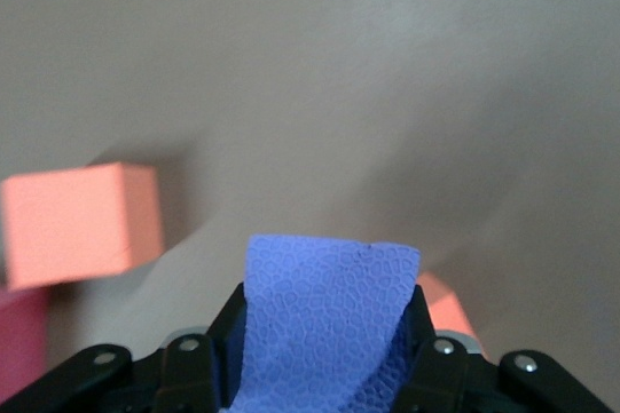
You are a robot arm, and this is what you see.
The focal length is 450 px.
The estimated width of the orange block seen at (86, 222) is 0.059 metres.
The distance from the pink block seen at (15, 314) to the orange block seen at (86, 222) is 0.083 metres.
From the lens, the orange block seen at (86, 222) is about 0.240 metres away.
